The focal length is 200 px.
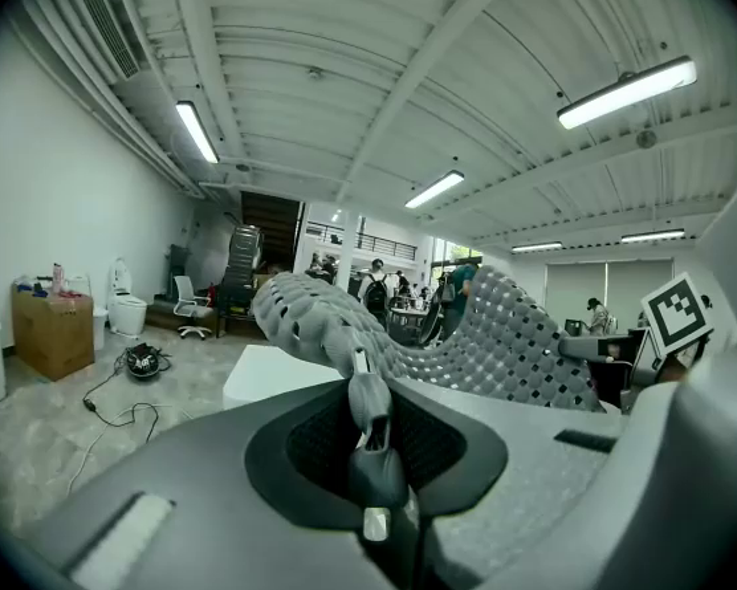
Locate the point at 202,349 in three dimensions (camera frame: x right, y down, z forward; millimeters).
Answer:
(-2179, 738, 2173)

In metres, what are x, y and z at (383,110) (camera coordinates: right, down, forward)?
(0.131, -1.682, 1.415)

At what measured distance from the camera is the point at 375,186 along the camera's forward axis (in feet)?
10.333

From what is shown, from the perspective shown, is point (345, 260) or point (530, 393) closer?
point (530, 393)

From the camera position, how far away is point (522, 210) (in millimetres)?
2827

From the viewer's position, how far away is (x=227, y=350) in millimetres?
2372

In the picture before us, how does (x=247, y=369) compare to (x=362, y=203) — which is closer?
(x=247, y=369)

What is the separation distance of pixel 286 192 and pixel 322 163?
41.87 inches

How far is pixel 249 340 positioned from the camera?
3016mm

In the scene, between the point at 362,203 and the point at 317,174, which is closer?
the point at 317,174

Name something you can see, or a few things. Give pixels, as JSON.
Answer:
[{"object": "mat", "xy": [507, 340]}]

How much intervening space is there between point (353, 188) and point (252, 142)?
1825 mm

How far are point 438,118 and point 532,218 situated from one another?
285.5 cm

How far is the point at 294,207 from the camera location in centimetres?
398.9

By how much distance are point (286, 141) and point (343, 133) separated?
0.822 metres

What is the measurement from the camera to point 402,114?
154.4cm

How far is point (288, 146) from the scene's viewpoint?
223.3cm

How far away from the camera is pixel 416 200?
9.100ft
